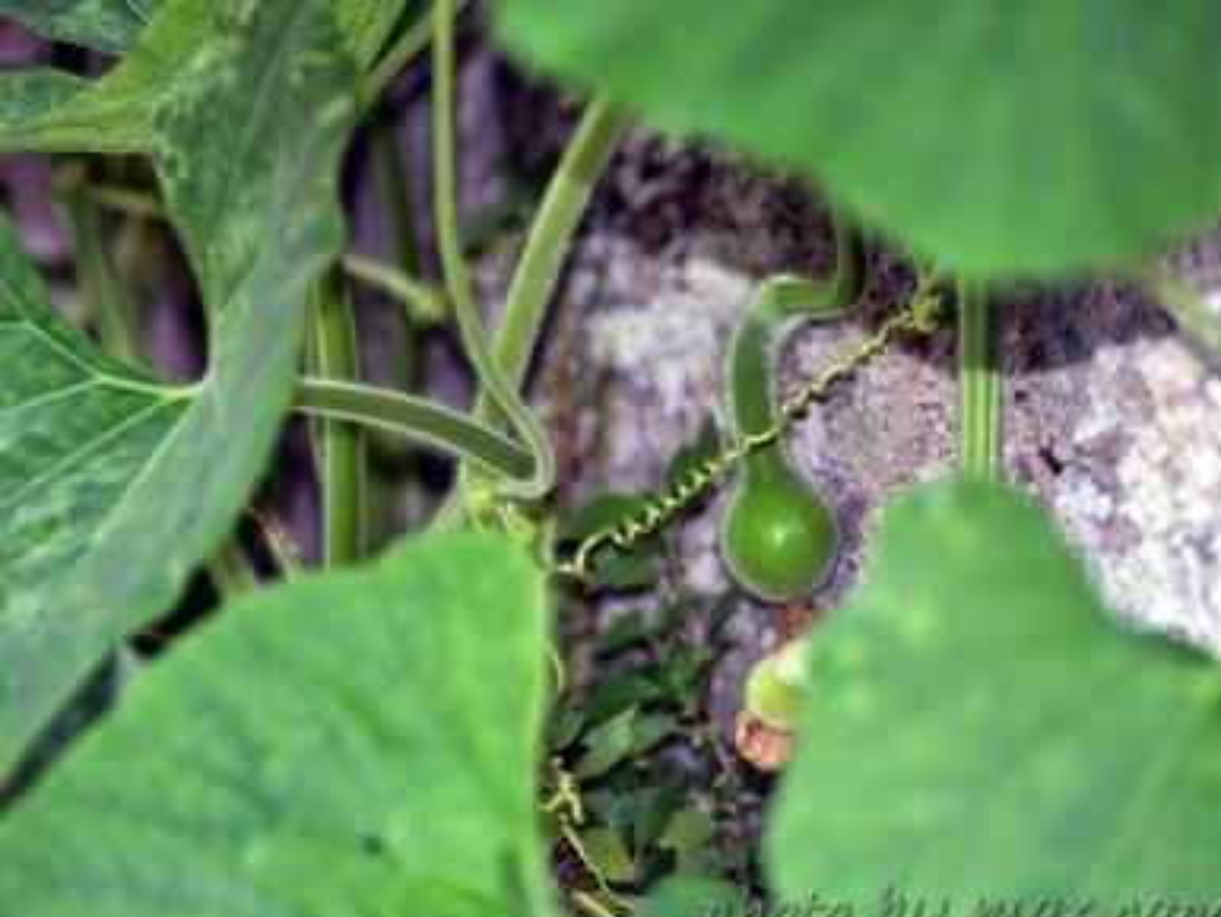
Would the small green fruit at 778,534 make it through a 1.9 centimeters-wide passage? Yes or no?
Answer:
no
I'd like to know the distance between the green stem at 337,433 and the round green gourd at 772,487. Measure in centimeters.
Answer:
It comes to 18.5 centimeters.
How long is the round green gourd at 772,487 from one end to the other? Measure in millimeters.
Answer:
116 millimeters or so.
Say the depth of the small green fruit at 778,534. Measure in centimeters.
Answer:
99.3 centimeters.
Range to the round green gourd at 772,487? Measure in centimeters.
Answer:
100.0 centimeters.
